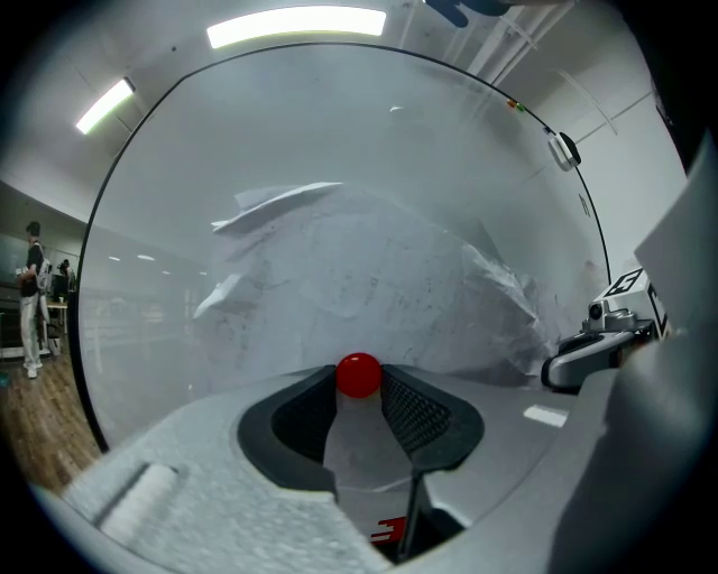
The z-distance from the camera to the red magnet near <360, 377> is 0.096 m.
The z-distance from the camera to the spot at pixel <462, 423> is 0.039 m.
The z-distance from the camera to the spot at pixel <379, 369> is 0.096 m.
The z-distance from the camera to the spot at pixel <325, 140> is 0.129 m.
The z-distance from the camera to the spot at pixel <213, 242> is 0.107 m.
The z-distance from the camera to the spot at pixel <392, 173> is 0.130 m.
